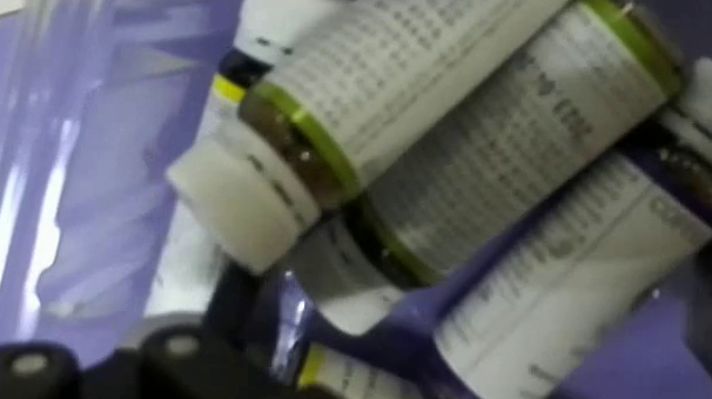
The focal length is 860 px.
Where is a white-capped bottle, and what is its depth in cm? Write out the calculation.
Position in the image: (633, 218)
Opposite edges: (559, 199), (646, 290)
Size in pixels = sqrt((646 - 559)**2 + (290 - 199)**2) = 126 px
Actual size ~ 2.1 cm
Distance = focal length * actual size / size in pixels = 860 * 2.1 / 126 = 14.3 cm
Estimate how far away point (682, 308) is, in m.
0.177
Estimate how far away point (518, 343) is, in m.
0.153
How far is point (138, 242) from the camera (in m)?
0.186
